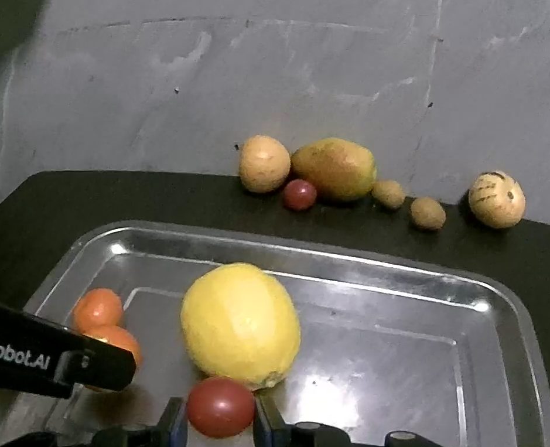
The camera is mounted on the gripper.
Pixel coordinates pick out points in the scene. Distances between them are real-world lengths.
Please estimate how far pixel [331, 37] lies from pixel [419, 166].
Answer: 13.1 cm
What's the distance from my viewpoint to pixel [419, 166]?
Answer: 35.2 cm
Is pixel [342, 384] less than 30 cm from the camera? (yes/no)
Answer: yes
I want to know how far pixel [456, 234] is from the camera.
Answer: 32.4 cm
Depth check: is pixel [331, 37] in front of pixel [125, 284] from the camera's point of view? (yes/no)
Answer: no
